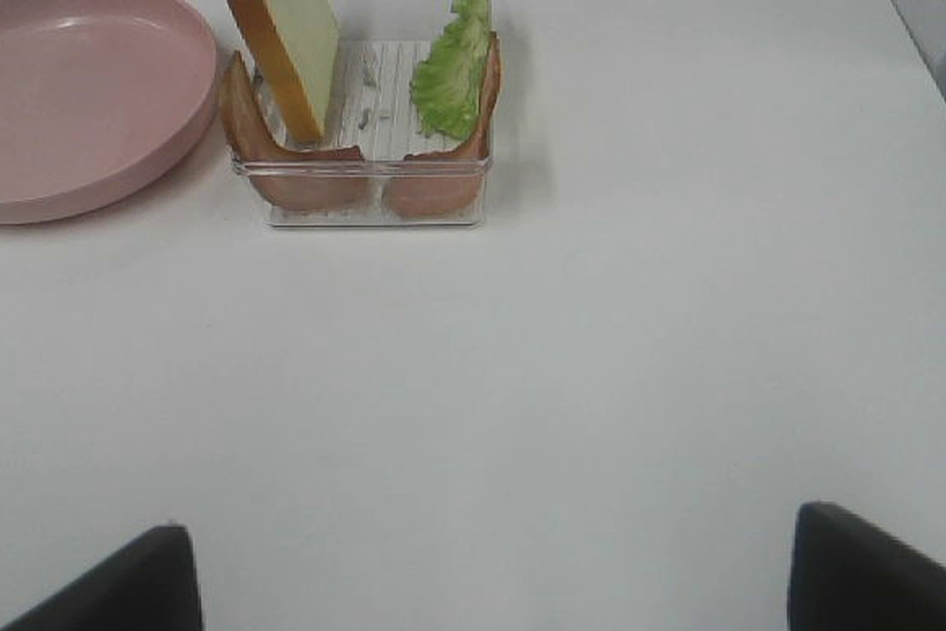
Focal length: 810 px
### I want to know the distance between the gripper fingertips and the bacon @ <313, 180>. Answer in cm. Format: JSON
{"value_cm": 33.1}

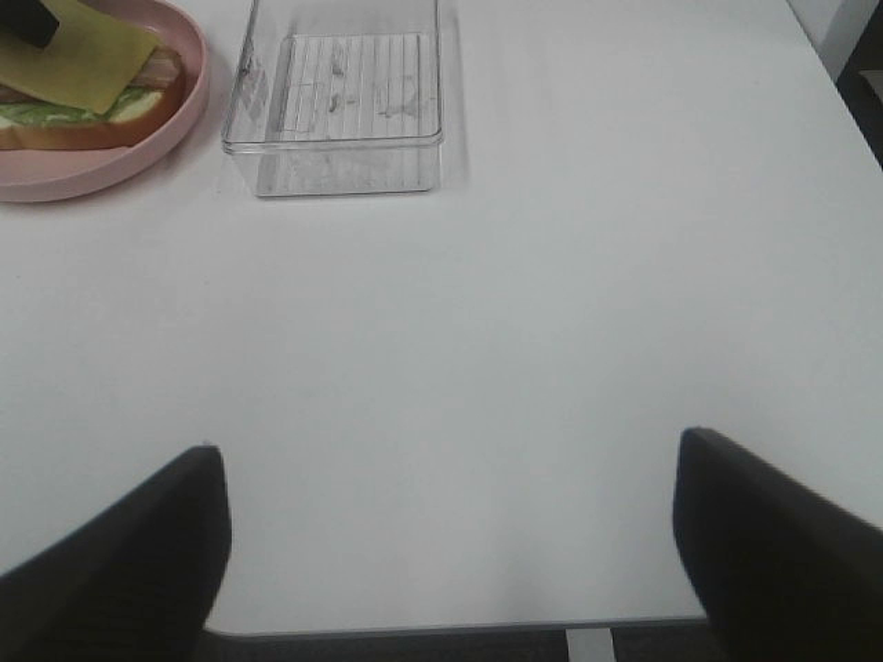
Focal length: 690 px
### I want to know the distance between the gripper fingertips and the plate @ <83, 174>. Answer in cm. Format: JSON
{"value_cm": 39.0}

